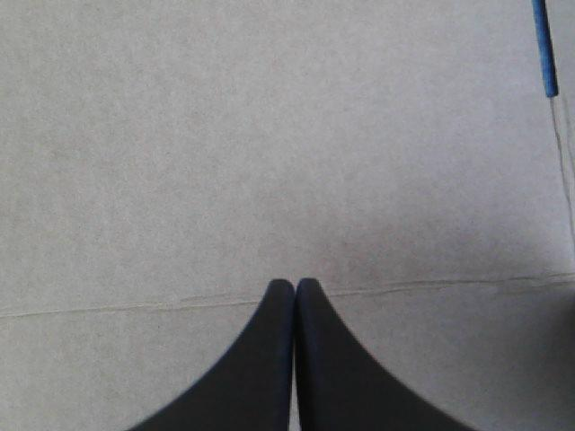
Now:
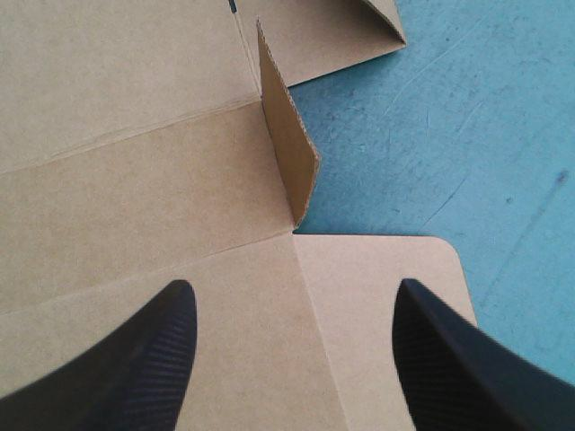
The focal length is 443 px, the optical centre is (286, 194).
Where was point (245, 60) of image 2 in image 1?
[555, 199]
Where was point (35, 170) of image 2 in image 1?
[158, 317]
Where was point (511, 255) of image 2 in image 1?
out of view
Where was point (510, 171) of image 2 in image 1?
out of view
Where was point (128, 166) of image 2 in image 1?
hidden
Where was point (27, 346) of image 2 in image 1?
out of view
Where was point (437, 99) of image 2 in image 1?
out of view
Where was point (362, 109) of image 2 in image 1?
out of view
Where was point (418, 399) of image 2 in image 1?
on the gripper
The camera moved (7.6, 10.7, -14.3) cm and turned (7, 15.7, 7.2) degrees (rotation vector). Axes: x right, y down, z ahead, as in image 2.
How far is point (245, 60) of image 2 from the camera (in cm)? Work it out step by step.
Match in image 1: (555, 199)
Lens distortion: small
With the camera's turn undone = (555, 199) rotated by (-7, -15.7, -7.2) degrees = (412, 227)
Shift in x = 412 − 245 = 167 px
Pixels from centre = 412 − 286 = 126 px
Depth = (focal length × move right − pixels from centre × move ahead) ÷ shift = (443 × 7.6 − 126 × (-14.3)) ÷ 167 = (3366.8 − (-1801.8)) ÷ 167 = 5168.6 ÷ 167 = 30.9 cm
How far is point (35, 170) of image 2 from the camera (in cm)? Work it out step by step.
Match in image 1: (158, 317)
Lens distortion: small
With the camera's turn undone = (158, 317) rotated by (-7, -15.7, -7.2) degrees = (25, 425)
Shift in y = 425 − 170 = 255 px
Pixels from centre = 425 − 194 = 231 px
Depth = (focal length × move down − pixels from centre × move ahead) ÷ shift = (443 × 10.7 − 231 × (-14.3)) ÷ 255 = (4740.1 − (-3303.3)) ÷ 255 = 8043.4 ÷ 255 = 31.5 cm
